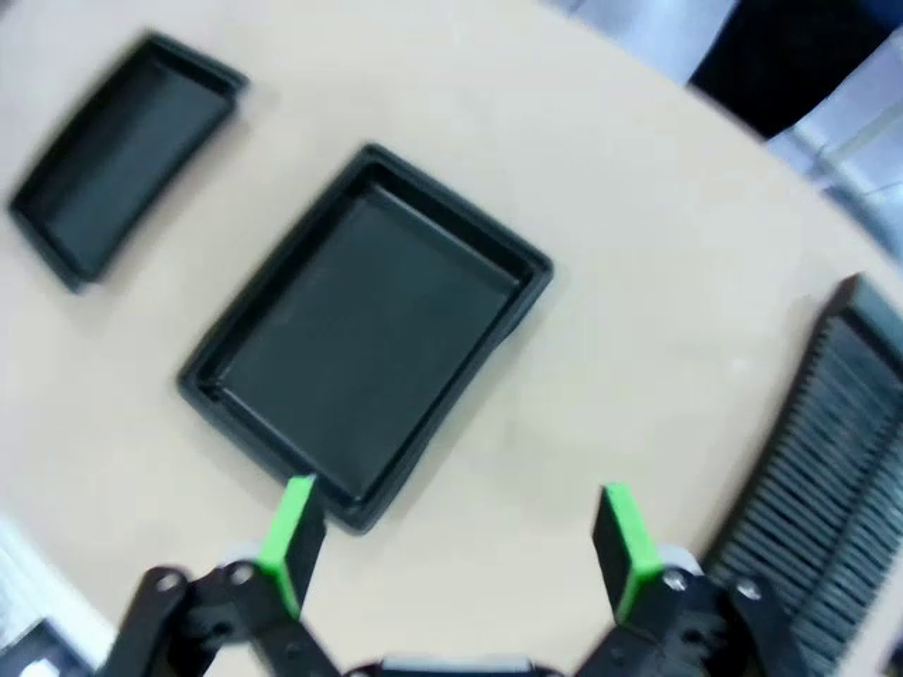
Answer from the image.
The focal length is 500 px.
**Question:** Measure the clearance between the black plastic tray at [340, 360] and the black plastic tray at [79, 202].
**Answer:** 10 cm

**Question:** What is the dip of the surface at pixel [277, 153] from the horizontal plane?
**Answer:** 0°

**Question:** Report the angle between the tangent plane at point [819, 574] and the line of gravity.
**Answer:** 87°

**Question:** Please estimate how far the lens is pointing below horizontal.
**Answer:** 80°

